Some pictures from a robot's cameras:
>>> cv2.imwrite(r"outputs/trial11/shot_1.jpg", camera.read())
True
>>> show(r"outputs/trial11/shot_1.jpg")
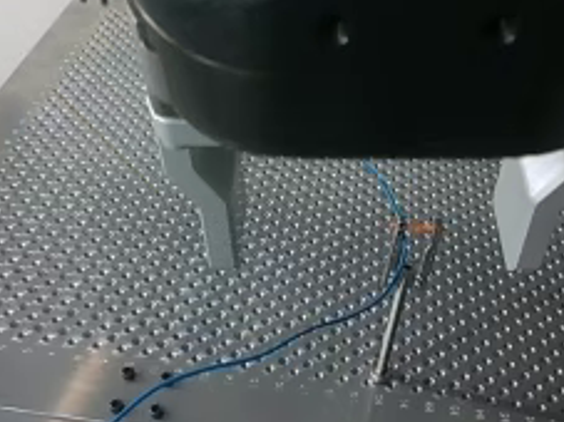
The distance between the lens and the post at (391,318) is 57.1 cm.
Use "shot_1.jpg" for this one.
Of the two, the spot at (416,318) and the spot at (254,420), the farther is the spot at (416,318).
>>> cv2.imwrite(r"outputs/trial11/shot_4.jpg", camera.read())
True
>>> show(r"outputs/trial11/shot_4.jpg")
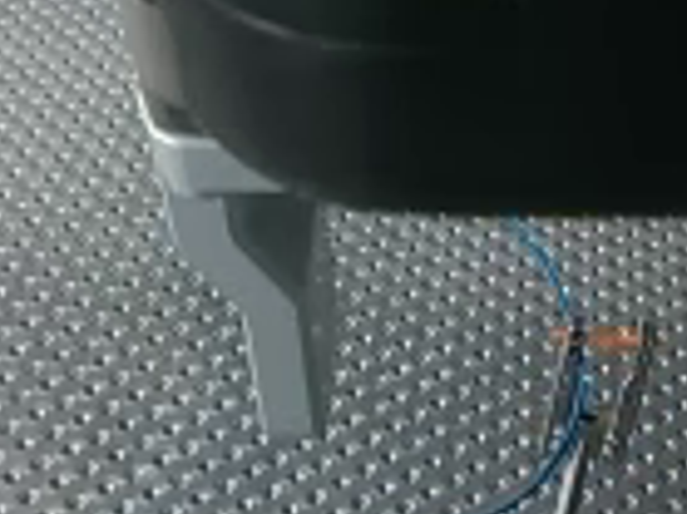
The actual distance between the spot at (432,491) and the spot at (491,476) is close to 3.0 cm.
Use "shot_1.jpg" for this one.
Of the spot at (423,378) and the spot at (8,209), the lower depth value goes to the spot at (423,378).
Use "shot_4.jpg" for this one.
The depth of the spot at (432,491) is 66.8 cm.
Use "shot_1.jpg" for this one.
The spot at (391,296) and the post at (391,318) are 9.0 cm apart.
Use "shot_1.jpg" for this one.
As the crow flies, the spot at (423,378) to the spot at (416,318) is 6.5 cm.
